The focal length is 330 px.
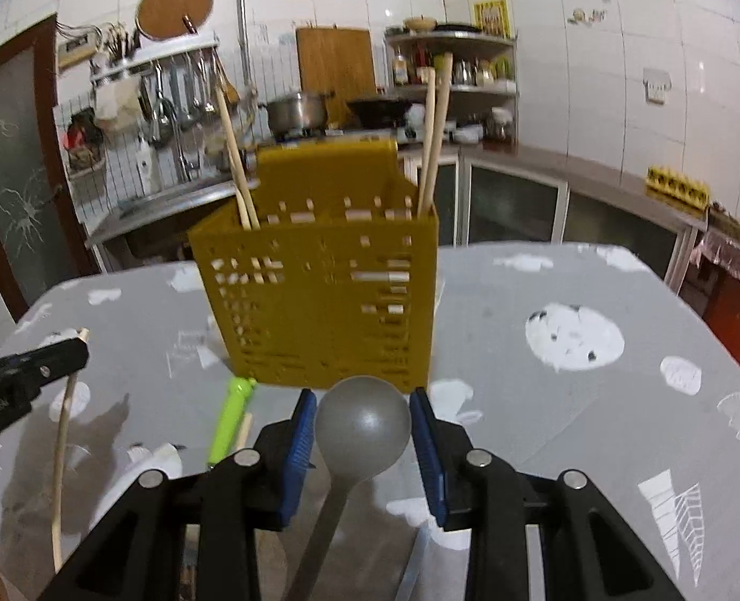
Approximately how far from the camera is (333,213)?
9.57 inches

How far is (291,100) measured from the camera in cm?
106.2

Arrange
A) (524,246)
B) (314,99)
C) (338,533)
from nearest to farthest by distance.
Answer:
1. (338,533)
2. (524,246)
3. (314,99)

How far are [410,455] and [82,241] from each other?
1.677 metres

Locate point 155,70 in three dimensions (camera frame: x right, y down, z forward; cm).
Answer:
(-88.9, -98.2, 90.0)

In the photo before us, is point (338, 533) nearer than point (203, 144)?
Yes

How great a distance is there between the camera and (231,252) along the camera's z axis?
7.26 inches

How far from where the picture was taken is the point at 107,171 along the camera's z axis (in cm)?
103.7

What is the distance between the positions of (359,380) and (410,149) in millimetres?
1324

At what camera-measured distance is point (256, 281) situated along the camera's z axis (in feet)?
0.637

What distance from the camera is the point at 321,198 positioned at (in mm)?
237

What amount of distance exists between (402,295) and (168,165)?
1494mm

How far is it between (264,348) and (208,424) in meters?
0.073

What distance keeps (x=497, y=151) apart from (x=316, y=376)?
1.384 meters

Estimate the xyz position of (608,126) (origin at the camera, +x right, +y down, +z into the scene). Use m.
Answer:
(1.172, -0.859, 1.122)

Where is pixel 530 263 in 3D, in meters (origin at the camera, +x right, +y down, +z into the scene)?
(0.197, -0.046, 0.369)

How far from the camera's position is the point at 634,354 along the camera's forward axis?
0.233 m

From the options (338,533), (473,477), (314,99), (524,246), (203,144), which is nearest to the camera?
(473,477)

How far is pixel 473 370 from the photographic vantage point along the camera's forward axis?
242 mm

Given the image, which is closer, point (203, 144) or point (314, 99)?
point (314, 99)

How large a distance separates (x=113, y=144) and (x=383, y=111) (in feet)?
4.007

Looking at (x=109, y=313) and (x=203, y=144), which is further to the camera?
(x=203, y=144)

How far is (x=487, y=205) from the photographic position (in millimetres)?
1401
